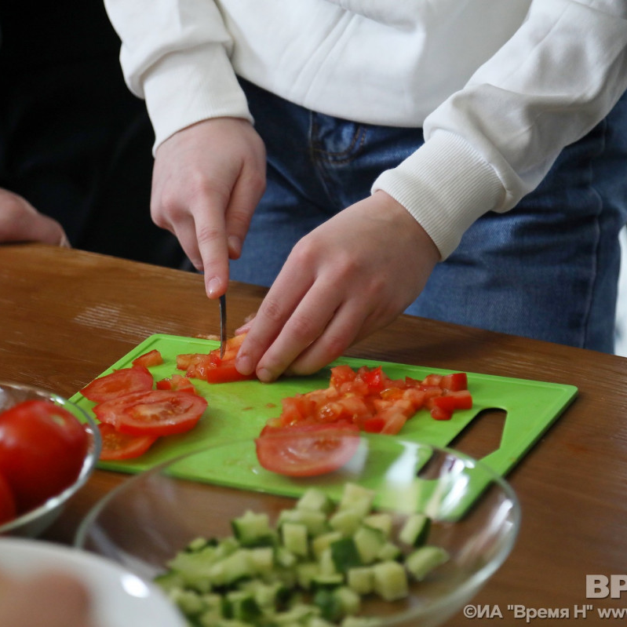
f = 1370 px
Work out how far the tomato slice at pixel (x=153, y=413) is from the knife at pixel (x=222, y=326). A rough figure will do. Reply in plain English. That's roughly 0.12 m.
How far away does the tomato slice at pixel (x=153, y=413) sit from the point where this was shot? A rough figure will do. Reply in plain English. Depth: 0.83 m.
Relative to the camera, is the spot at (x=351, y=410) nearer than the spot at (x=191, y=180)? (yes/no) Yes
depth from camera for the sweatshirt cuff at pixel (x=444, y=187)
A rough figure will do. Reply in plain English. Somewhere near 0.92 m.
Report the depth value at the knife at pixel (x=222, y=326). A rough figure will do. Reply in plain English. 0.93 m, roughly.
Depth estimate for the spot at (x=521, y=49), please. A rough figure will do. Reply in plain English. About 0.93 m from the camera.
How far does the camera sit from the spot at (x=348, y=81)? A rough figure will do. Reply in plain English. 1.04 m, roughly.
How far are the sweatshirt cuff at pixel (x=444, y=187) and the spot at (x=191, y=180) from each other? A rough figure will do. Reply in plain English. About 0.19 m apart.
